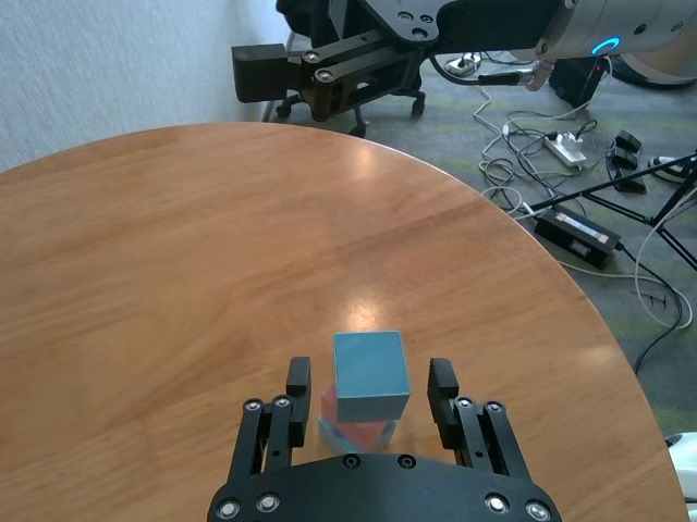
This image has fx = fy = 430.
estimated depth of pixel (281, 88) (cm) = 15.7
pixel (534, 200) distance to camera (cm) = 148.5
depth of pixel (237, 136) (cm) = 43.7
pixel (456, 32) or pixel (465, 131) farther away = pixel (465, 131)
pixel (161, 448) depth value (cm) = 24.2
